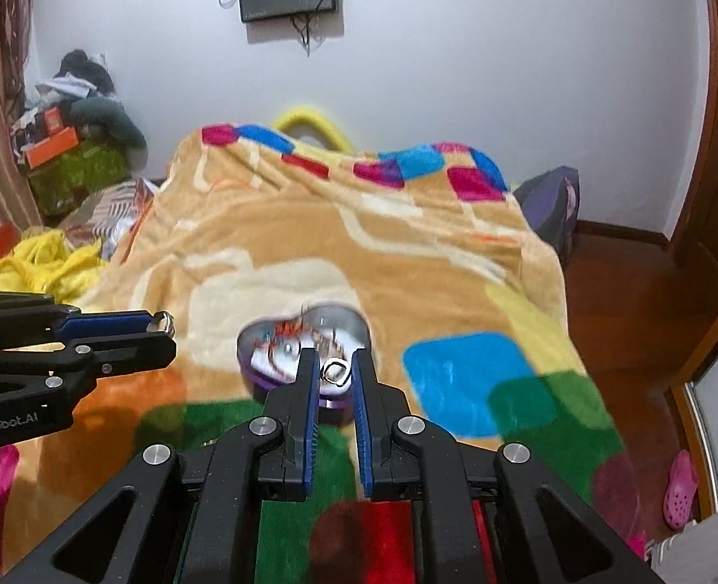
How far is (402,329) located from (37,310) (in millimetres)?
270

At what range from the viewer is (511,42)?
100.8cm

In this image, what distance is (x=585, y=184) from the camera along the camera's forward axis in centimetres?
135.5

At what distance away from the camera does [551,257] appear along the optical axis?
480 millimetres

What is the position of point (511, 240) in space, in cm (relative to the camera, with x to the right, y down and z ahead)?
(24.1, -7.8, 49.5)

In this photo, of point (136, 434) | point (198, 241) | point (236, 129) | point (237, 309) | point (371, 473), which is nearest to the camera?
point (371, 473)

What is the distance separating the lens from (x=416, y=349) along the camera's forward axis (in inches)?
10.93

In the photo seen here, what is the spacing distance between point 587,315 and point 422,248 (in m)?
1.094

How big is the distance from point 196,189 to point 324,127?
0.902 meters

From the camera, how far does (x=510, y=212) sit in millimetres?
604

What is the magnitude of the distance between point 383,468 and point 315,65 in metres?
1.483

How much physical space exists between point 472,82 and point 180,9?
52.84 inches

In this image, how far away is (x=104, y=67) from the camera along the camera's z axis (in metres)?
1.122

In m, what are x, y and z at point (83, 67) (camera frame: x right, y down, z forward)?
(-1.406, -1.162, 1.038)

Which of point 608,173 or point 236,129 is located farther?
point 608,173

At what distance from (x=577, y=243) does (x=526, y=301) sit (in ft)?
4.882

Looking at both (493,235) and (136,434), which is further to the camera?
(493,235)

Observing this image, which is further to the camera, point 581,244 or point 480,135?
point 581,244

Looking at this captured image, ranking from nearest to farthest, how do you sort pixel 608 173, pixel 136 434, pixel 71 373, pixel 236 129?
pixel 71 373 → pixel 136 434 → pixel 236 129 → pixel 608 173

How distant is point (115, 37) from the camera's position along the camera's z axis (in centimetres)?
102.6

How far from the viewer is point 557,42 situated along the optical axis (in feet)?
3.131

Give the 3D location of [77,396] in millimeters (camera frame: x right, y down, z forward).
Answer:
(-100, 40, 88)

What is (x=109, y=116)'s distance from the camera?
1176 millimetres
